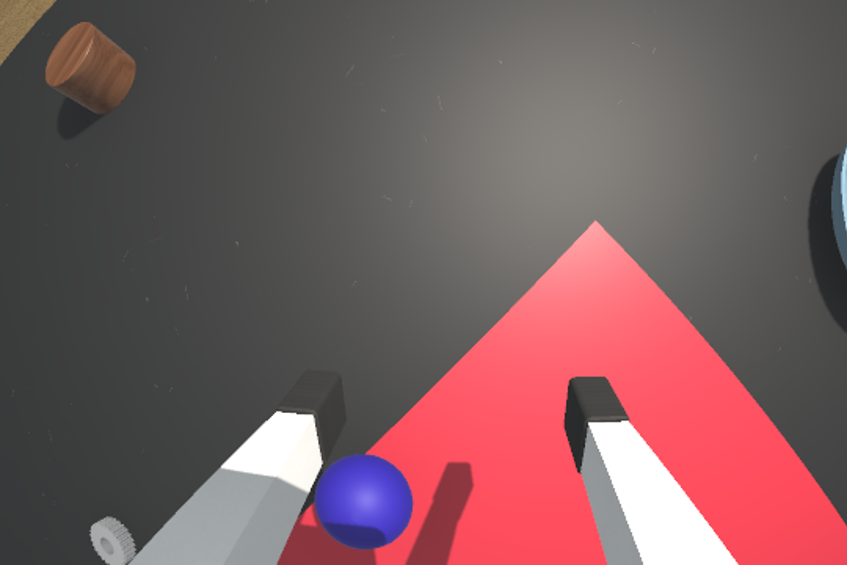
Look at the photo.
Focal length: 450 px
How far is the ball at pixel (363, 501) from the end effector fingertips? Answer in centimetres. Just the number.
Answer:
8.5
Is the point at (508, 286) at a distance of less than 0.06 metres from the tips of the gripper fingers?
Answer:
Nope
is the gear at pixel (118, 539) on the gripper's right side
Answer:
Nope
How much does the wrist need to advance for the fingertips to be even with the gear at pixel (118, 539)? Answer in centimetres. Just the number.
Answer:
3.4
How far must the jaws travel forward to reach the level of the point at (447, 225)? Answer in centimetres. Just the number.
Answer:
11.2
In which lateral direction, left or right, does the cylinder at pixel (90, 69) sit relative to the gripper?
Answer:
left
